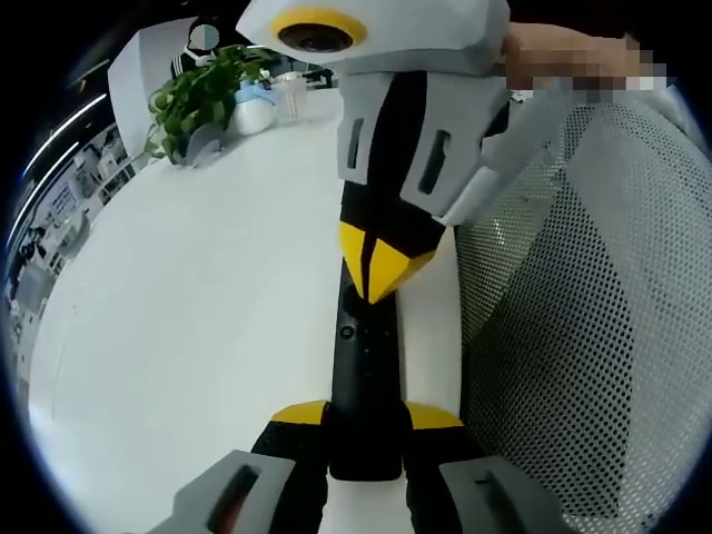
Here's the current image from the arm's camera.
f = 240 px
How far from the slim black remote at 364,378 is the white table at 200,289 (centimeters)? 16.6
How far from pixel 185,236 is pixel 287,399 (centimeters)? 24.0
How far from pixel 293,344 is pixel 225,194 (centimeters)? 25.8
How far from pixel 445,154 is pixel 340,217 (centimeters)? 7.0
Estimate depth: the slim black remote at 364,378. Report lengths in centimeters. 11.8
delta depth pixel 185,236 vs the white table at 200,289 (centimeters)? 4.8
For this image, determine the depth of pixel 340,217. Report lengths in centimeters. 12.5
